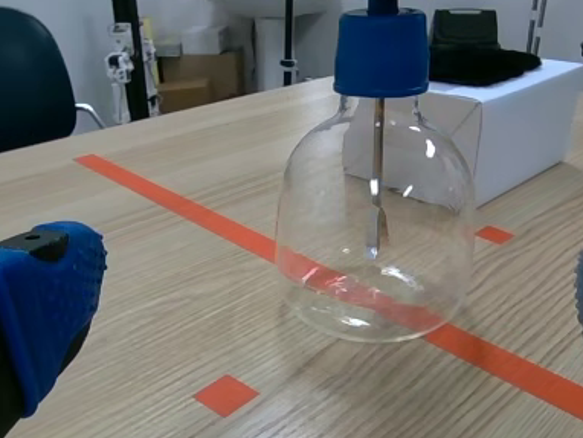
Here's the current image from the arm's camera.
depth at the flask at (x=376, y=199) (mm)	246
camera-to-spot at (x=109, y=206) distance (mm)	425
more distant of the spot at (x=109, y=112) / the spot at (x=219, y=367)	spot at (x=109, y=112)
farthest of the spot at (x=324, y=267) and the spot at (x=133, y=95)	spot at (x=133, y=95)
the spot at (x=525, y=338) distance from lens (mm)	282
the spot at (x=83, y=353) distance from lens (mm)	272
distance between the spot at (x=109, y=112) and the flask at (x=376, y=199) (mm)	2416
